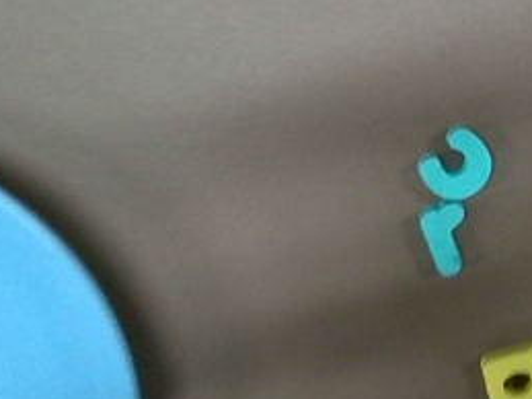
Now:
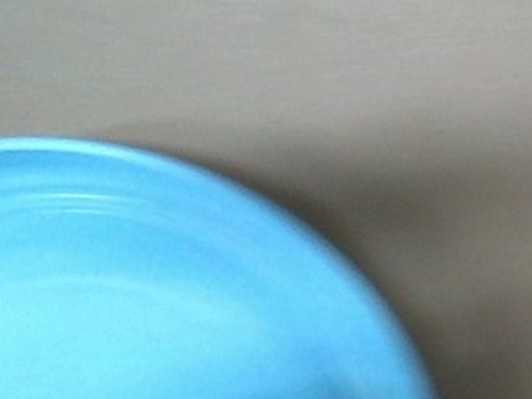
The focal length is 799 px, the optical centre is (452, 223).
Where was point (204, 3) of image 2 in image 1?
out of view
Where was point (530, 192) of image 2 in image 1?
[209, 143]
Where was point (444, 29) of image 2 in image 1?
[116, 12]
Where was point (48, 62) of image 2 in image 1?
out of view
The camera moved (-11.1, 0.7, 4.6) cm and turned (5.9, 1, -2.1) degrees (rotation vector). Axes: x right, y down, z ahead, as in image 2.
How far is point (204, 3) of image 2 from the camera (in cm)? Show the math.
Same point in image 1: out of view, so can't triangulate
Estimated depth: about 21.0 cm
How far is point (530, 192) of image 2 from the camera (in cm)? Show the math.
Same point in image 1: (209, 143)
Lens distortion: small
Without the rotation = (209, 143) rotated by (-5.9, -1, 2.1) degrees = (197, 216)
Shift in x = 197 - 530 = -333 px
Pixels from centre = 197 - 452 = -255 px
Depth = (focal length * move right - pixels from centre * move ahead) / shift = (799 * (-11.1) - (-255) * 4.6) / (-333) = (-8868.9 - (-1173)) / (-333) = -7695.9 / (-333) = 23.1 cm
